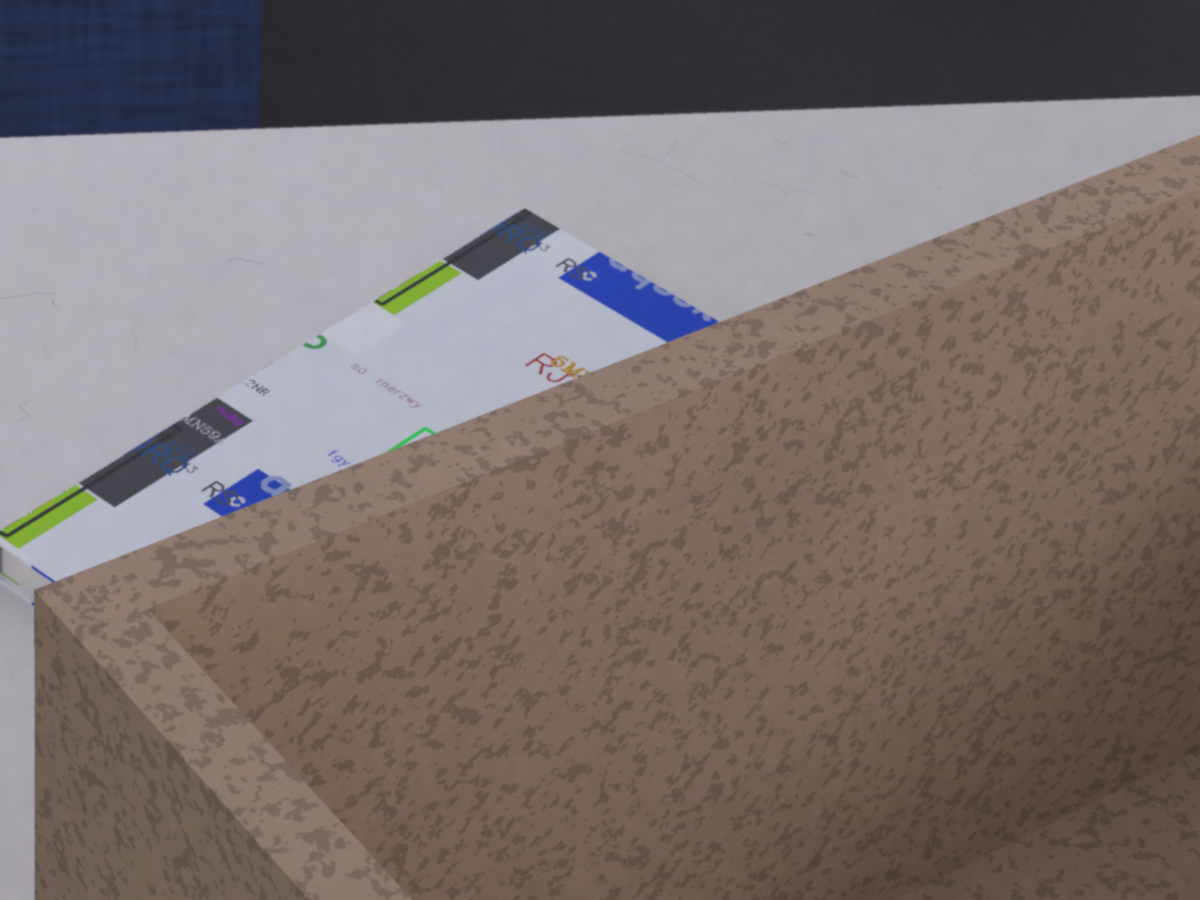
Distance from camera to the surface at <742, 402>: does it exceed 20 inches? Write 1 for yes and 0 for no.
1

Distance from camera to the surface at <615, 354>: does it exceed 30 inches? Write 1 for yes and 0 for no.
1

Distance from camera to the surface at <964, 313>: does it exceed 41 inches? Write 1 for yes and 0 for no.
0

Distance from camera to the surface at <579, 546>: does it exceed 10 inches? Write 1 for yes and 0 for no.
1

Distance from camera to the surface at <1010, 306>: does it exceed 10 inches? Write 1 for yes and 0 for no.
1

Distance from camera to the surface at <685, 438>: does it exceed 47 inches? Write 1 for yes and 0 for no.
0

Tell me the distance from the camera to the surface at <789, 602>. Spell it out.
Thirty inches.

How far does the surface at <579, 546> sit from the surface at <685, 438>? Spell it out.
One inch.

